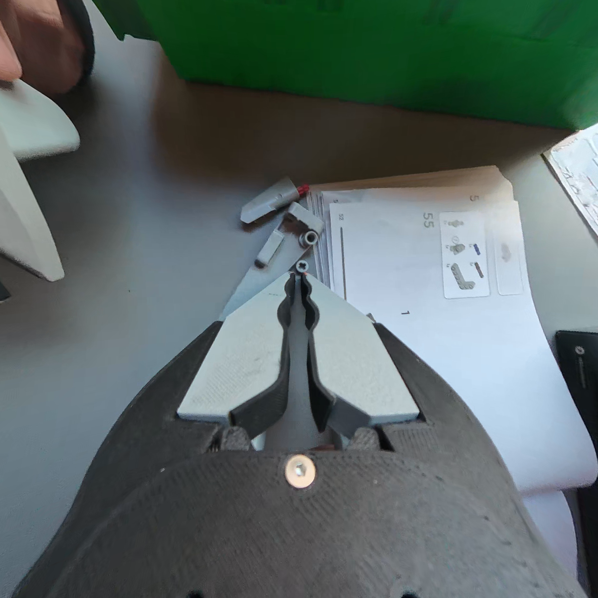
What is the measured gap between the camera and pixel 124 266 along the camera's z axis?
151 mm

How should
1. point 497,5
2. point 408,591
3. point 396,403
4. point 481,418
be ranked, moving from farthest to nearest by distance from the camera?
point 481,418, point 497,5, point 396,403, point 408,591

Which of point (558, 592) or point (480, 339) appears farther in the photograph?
point (480, 339)

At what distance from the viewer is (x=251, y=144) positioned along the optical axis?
0.158m

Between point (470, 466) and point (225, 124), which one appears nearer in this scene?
point (470, 466)

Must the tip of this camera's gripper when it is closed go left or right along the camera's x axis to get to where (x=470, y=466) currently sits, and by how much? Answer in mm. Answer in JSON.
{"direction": "right", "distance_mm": 38}

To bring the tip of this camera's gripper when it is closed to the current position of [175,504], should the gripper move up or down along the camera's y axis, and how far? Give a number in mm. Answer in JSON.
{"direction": "down", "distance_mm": 51}

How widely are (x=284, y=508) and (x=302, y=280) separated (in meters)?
0.096

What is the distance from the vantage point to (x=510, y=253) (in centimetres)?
16.0

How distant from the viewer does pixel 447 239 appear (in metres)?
0.156

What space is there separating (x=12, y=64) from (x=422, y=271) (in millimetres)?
196

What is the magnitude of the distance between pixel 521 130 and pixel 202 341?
0.769ft

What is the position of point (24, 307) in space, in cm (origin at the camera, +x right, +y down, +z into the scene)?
(-16.1, 0.5, 14.7)

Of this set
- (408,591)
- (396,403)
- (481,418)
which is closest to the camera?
(408,591)

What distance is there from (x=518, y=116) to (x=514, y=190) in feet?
0.149

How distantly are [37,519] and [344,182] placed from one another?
267mm

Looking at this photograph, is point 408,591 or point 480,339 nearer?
point 408,591

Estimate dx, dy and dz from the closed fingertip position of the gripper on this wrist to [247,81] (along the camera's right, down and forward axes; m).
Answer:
(-0.031, -0.118, -0.001)

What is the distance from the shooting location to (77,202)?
0.151 metres

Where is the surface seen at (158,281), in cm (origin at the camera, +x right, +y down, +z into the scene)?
(-8.5, -1.1, 15.2)

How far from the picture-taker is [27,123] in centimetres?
9.1

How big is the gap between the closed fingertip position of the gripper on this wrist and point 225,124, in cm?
10.6

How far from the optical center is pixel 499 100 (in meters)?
0.149

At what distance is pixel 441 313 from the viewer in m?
0.153

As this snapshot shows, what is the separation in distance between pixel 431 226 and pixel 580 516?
0.203 metres

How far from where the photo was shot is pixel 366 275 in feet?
0.496

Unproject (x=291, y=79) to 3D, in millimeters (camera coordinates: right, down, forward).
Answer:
(-4, -129, 148)
